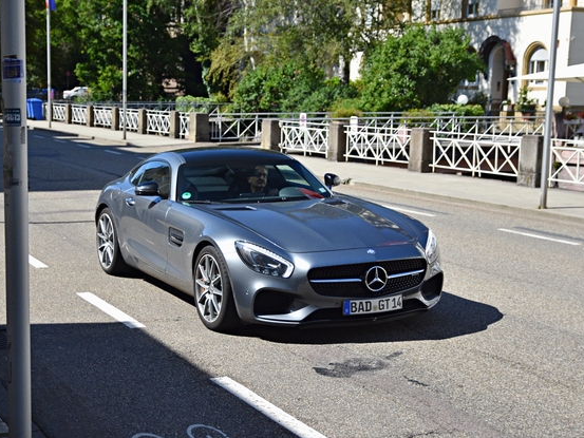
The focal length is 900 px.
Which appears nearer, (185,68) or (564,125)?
(564,125)

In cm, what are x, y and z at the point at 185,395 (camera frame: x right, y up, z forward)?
(-70, -115, 586)

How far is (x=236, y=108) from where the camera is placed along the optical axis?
4061 cm

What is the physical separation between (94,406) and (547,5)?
4753 cm

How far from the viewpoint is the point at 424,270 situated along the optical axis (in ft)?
24.1

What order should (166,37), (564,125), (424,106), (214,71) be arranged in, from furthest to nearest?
(166,37), (214,71), (424,106), (564,125)

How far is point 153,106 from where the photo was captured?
55261mm

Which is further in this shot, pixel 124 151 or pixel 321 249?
pixel 124 151

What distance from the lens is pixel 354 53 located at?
43715 mm

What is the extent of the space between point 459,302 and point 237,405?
3599 mm

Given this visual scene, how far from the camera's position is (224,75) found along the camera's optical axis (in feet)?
157

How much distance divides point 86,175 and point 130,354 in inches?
611

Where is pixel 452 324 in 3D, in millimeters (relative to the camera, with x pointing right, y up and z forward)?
(1396, -918, 7769)

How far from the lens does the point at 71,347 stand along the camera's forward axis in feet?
22.8

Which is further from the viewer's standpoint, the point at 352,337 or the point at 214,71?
the point at 214,71

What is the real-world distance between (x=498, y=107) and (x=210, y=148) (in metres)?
43.6

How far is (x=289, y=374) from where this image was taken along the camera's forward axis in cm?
630

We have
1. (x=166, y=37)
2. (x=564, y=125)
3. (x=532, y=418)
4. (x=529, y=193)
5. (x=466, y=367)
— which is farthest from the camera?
(x=166, y=37)

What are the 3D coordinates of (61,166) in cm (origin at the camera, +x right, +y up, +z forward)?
(-614, 141, 2400)

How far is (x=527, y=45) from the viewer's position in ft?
161

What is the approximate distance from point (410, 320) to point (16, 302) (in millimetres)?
4292

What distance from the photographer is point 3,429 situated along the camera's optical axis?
495cm

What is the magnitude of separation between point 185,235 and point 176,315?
73 centimetres
